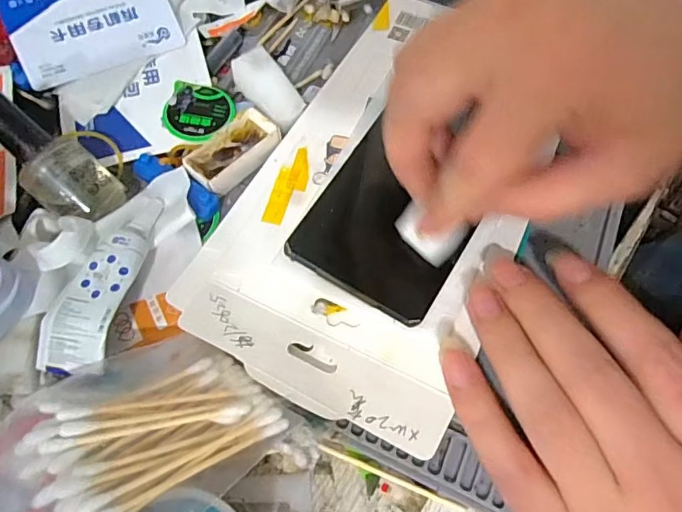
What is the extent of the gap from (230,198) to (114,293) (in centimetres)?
7.6

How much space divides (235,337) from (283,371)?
26mm

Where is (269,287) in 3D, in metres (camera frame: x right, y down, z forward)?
(-0.033, 0.014, 0.223)

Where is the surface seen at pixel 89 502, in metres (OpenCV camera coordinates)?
(-0.083, 0.081, 0.162)

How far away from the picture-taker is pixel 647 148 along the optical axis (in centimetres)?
15.6

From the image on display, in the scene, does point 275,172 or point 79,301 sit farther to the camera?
point 275,172

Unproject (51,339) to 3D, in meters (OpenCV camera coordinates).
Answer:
(-0.118, 0.034, 0.198)

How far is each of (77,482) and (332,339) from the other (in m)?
0.105

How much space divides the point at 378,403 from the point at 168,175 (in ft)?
0.494

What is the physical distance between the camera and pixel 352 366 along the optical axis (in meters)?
0.205

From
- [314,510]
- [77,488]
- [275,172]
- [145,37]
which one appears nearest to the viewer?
[77,488]

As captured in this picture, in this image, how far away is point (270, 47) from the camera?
0.296 metres

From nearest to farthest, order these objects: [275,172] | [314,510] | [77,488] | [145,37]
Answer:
1. [77,488]
2. [314,510]
3. [275,172]
4. [145,37]

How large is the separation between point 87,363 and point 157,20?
0.197m

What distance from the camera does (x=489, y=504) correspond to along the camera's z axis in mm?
192

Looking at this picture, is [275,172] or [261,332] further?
[275,172]

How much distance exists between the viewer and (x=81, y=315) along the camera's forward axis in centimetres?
19.9

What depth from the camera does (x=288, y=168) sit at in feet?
0.813

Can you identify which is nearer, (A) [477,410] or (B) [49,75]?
(A) [477,410]

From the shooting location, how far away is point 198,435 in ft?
0.602

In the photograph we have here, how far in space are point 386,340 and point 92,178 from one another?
0.504ft

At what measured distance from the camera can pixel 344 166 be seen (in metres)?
0.246

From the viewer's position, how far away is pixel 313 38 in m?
0.301
